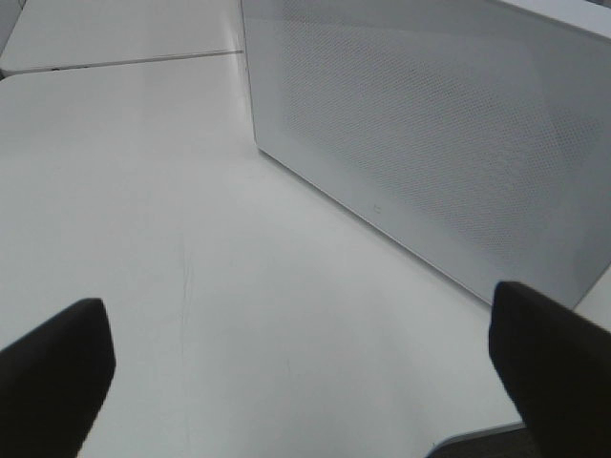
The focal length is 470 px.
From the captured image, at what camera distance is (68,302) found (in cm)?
42.2

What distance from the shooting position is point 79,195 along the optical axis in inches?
20.17

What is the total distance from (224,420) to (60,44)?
2.119ft

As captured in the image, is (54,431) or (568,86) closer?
(54,431)

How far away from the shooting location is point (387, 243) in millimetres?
460

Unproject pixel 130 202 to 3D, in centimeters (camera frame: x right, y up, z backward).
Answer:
(-18.4, 0.6, -50.3)

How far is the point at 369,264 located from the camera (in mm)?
443

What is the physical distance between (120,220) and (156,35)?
0.390 m

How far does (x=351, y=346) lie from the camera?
15.29 inches

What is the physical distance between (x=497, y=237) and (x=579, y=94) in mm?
129

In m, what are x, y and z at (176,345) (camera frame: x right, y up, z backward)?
(-0.106, -0.114, -0.392)

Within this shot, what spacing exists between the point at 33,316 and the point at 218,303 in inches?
6.26

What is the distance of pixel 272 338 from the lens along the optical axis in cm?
39.5

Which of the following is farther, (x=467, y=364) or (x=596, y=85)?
(x=467, y=364)

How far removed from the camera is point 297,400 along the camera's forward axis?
360 millimetres

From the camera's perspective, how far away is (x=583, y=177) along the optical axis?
0.279m

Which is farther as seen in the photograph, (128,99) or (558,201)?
(128,99)

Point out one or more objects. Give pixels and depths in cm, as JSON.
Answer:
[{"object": "bare desk", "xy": [144, 191], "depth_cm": 51.5}]
